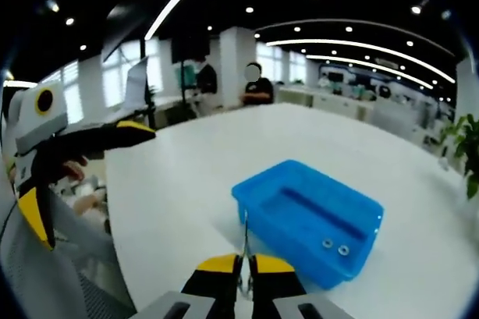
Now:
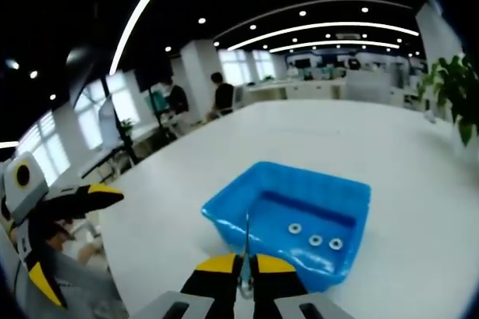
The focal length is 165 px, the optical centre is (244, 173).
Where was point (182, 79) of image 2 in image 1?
[215, 61]
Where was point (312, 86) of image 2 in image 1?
[340, 101]
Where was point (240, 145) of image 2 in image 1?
[266, 139]
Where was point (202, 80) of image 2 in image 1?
[235, 67]
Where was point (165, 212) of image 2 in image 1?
[182, 184]
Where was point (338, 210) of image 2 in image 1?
[350, 222]
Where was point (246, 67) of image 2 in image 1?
[279, 65]
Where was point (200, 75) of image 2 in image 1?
[234, 61]
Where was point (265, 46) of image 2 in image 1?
[304, 50]
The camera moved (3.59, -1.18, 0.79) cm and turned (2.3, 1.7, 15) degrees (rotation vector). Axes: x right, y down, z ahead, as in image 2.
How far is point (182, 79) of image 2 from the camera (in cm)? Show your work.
In image 1: (215, 61)
Lens distortion: too large to triangulate
Depth by eye ≈ 356.7 cm
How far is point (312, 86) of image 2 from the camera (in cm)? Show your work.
In image 1: (340, 101)
Lens distortion: too large to triangulate
Depth by eye ≈ 206.1 cm
